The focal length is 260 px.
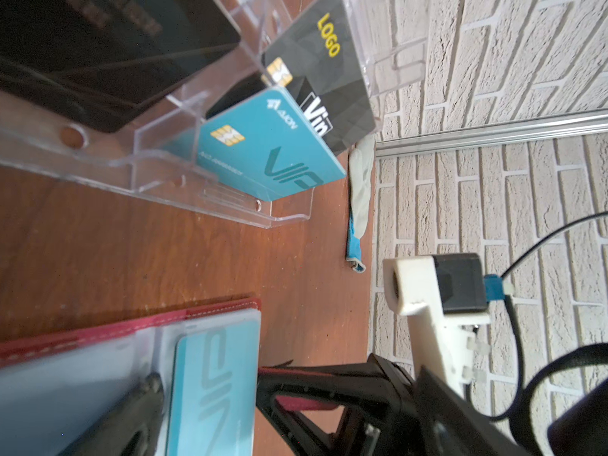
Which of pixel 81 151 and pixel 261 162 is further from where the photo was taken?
pixel 261 162

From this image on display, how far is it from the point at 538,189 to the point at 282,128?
0.733 metres

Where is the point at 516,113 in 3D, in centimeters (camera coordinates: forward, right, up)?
(60.8, 47.6, 23.9)

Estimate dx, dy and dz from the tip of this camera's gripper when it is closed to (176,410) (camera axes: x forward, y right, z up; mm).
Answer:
(2, -44, -12)

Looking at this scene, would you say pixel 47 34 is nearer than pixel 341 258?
Yes

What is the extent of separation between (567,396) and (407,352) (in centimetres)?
27.7

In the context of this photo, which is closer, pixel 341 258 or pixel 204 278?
pixel 204 278

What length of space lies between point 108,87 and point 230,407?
13.1 cm

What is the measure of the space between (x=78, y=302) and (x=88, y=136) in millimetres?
47

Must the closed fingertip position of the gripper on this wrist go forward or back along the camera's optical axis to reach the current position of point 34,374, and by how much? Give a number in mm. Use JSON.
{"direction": "back", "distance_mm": 31}

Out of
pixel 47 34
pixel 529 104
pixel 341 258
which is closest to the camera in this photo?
pixel 47 34

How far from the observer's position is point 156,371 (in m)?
0.091

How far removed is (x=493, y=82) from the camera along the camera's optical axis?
534 millimetres

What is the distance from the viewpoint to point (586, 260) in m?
0.536

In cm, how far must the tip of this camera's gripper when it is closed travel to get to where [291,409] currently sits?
7.4

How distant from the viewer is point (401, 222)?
0.691 meters

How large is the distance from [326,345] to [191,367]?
22.3 centimetres

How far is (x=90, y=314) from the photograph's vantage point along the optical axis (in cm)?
7.5

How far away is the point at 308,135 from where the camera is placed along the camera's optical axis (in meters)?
0.101

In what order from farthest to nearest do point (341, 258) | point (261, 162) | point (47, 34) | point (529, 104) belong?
point (529, 104) > point (341, 258) > point (261, 162) > point (47, 34)

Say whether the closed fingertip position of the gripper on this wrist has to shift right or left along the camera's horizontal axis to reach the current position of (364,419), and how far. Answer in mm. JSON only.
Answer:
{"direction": "right", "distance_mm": 38}

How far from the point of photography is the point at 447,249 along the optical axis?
0.633 m

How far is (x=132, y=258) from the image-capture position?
0.287ft

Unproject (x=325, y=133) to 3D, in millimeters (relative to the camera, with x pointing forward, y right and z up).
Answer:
(128, 10, 43)

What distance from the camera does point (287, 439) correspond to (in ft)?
0.463

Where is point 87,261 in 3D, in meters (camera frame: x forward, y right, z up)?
(0.075, -0.067, -0.010)

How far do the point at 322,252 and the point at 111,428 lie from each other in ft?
0.781
